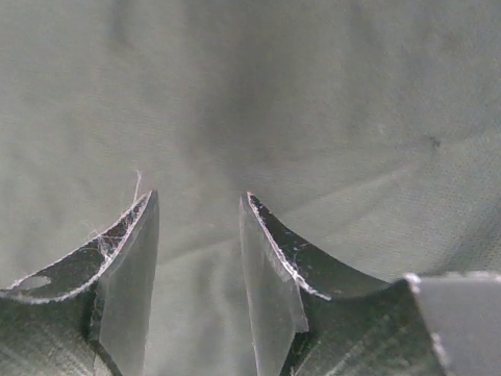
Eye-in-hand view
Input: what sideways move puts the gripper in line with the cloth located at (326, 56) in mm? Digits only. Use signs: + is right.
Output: +47
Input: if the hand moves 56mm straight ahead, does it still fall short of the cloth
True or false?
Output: False
